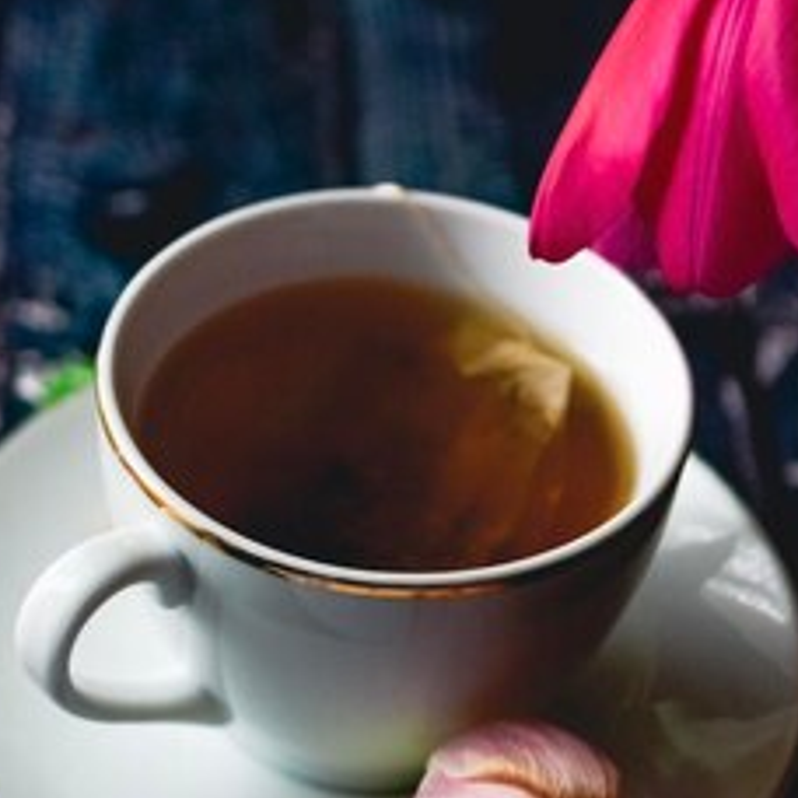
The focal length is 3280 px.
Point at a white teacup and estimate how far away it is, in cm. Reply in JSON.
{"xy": [327, 614], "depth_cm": 49.2}
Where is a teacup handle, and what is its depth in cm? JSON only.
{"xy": [75, 614], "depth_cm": 50.0}
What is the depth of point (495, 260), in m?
0.552
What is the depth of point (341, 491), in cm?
54.6
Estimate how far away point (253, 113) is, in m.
0.680
